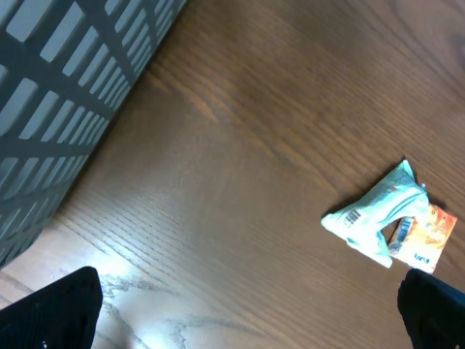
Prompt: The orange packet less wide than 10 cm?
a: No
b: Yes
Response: b

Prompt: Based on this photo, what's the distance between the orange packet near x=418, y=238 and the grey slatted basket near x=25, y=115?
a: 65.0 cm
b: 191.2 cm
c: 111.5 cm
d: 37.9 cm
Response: d

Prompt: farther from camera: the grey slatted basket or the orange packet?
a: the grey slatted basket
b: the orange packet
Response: b

